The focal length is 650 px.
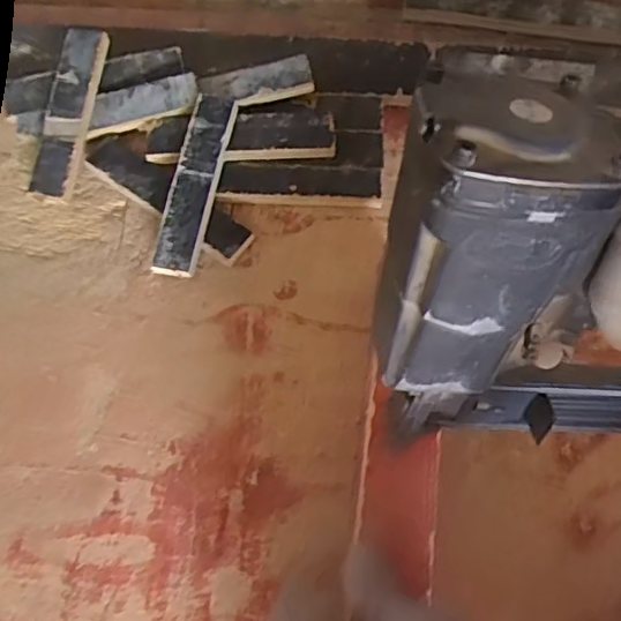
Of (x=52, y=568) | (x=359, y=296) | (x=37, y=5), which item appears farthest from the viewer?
(x=37, y=5)

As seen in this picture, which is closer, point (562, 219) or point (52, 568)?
point (562, 219)

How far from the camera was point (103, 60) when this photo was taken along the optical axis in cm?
57.3

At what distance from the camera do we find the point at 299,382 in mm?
500

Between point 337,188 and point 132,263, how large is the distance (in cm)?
18.7

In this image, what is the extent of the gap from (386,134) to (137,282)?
263 mm

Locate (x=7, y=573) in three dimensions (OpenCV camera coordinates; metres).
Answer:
(-0.204, 0.177, 0.436)

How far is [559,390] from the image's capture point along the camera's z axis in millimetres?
382

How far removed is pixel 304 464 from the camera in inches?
18.72

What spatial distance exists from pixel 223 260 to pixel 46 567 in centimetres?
26.0

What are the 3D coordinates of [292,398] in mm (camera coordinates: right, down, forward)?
(-14, 67, 495)

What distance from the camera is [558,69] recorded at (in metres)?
0.568

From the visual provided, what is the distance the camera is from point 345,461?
1.574 ft

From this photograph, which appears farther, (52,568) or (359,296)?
(359,296)

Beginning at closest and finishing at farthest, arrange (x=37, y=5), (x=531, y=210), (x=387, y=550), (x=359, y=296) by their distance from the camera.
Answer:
(x=531, y=210)
(x=387, y=550)
(x=359, y=296)
(x=37, y=5)

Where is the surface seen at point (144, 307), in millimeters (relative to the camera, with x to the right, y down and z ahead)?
(-133, -2, 518)

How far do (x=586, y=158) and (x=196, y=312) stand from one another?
347mm

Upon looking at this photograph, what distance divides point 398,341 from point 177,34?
0.457 m

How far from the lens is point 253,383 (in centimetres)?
49.7

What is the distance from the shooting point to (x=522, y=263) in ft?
0.840

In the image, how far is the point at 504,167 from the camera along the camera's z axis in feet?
0.748

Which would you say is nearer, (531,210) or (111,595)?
(531,210)

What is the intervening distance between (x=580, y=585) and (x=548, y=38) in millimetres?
517
